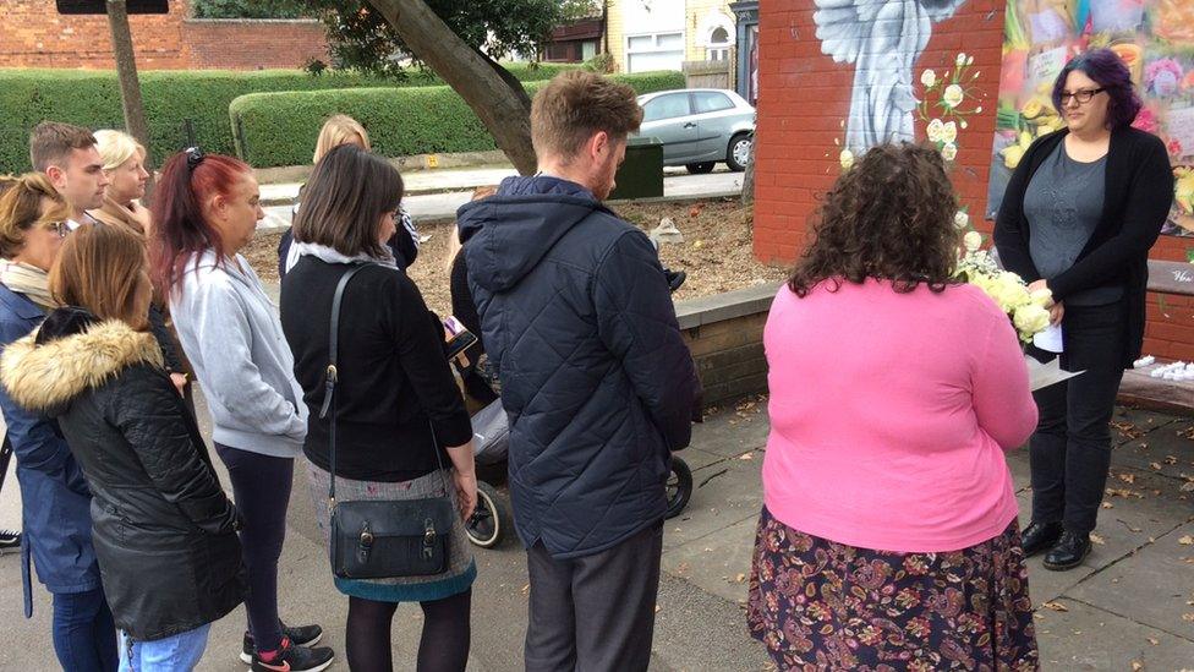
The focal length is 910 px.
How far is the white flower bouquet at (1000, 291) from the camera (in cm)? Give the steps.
Opposite edges: (962, 237), (1047, 328)
Actual span ≈ 35.8 cm
Apparent span = √((1047 − 962)² + (328 − 237)²) = 125 px
Depth = focal length × actual span / apparent span = 910 × 35.8 / 125 = 260.6 cm
